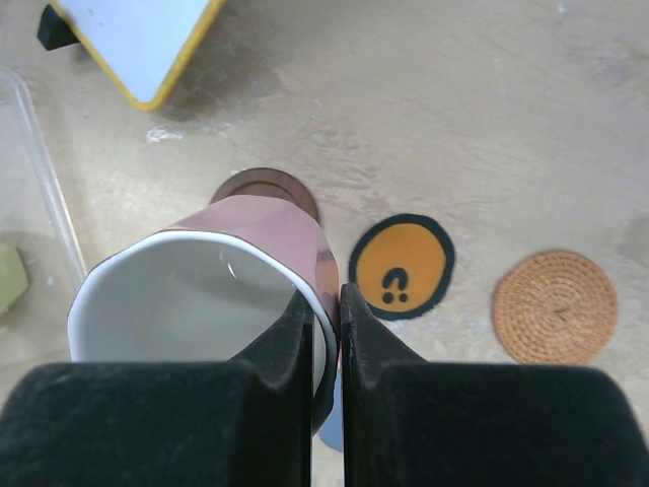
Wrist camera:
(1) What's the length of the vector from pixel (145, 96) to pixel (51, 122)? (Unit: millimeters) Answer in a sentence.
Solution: From pixel (145, 96) to pixel (51, 122) it is 98 mm.
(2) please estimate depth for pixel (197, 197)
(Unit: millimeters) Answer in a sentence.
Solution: The z-distance from the camera to pixel (197, 197) is 320 mm.
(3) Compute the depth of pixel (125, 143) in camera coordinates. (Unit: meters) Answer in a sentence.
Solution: From the viewpoint of this photo, pixel (125, 143) is 0.319 m away.
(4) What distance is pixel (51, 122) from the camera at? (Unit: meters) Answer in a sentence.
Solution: The z-distance from the camera to pixel (51, 122) is 0.318 m.
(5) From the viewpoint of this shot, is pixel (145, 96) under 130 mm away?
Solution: No.
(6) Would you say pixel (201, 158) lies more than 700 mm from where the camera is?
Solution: No.
